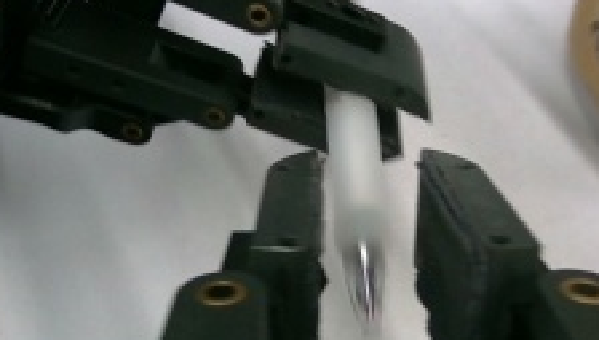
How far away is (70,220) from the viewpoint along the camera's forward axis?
0.757 ft

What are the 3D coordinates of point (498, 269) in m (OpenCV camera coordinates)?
(0.025, 0.012, 0.071)

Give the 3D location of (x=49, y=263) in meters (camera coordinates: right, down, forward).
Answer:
(-0.095, 0.036, 0.225)

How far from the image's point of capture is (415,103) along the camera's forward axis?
0.431 feet

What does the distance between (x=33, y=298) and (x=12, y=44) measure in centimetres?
11.9

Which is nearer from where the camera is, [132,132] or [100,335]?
[132,132]

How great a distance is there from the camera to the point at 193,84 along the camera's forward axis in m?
0.15

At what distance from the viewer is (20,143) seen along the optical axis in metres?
0.25

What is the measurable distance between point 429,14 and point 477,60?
3.0cm

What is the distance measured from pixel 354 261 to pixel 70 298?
0.16 m

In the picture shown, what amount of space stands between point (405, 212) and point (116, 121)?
103 millimetres

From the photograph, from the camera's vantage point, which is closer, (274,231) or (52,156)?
(274,231)

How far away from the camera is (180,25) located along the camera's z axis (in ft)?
0.86

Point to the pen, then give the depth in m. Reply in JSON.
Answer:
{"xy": [351, 167], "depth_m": 0.104}

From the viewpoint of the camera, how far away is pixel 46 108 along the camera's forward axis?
144mm

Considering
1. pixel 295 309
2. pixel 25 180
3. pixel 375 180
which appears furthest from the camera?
pixel 25 180

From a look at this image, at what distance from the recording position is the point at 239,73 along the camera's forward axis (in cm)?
14.7

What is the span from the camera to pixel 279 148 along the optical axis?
0.736 feet
